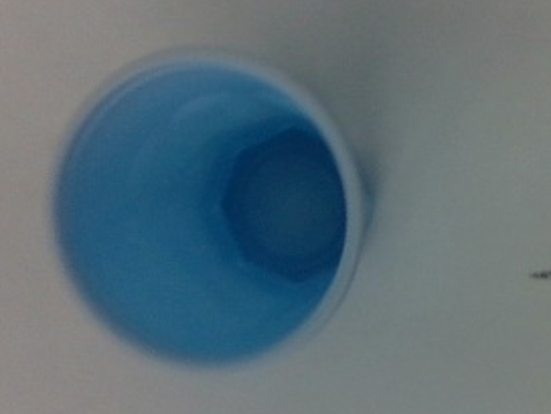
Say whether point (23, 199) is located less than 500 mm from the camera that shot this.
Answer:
Yes
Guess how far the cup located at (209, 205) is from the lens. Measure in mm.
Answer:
267
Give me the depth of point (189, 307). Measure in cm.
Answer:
23.5
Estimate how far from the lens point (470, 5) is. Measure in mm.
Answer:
257
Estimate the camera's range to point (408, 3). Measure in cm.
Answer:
26.1
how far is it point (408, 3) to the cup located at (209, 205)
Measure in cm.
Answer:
8.0
